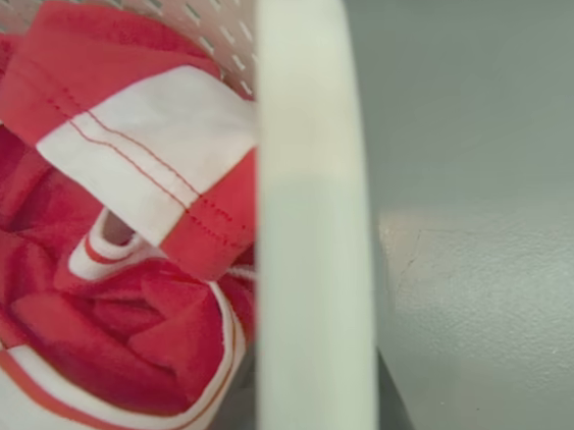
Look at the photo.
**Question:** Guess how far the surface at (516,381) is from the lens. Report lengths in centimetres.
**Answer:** Approximately 17.2 centimetres.

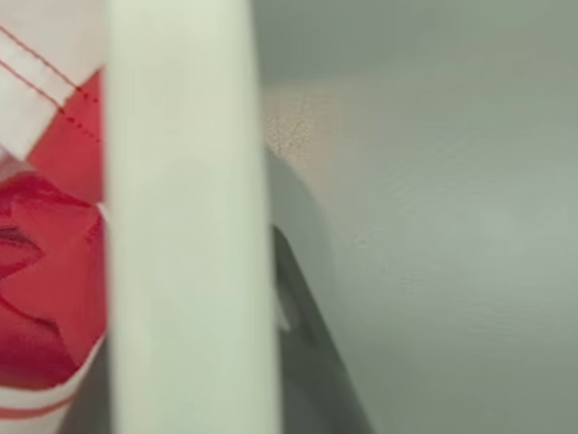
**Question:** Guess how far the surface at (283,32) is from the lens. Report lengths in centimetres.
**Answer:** Approximately 19.6 centimetres.

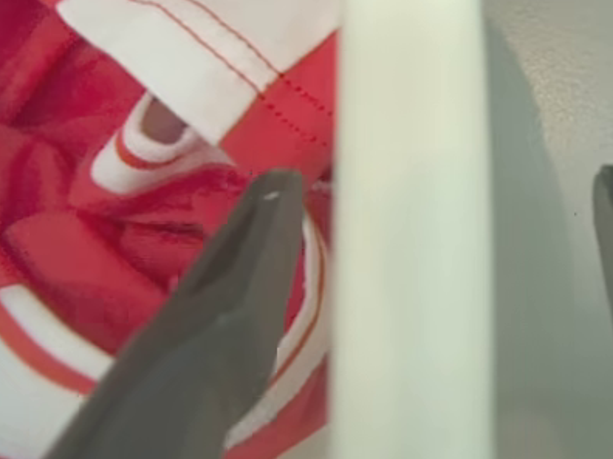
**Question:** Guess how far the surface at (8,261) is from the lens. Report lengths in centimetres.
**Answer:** Approximately 16.3 centimetres.

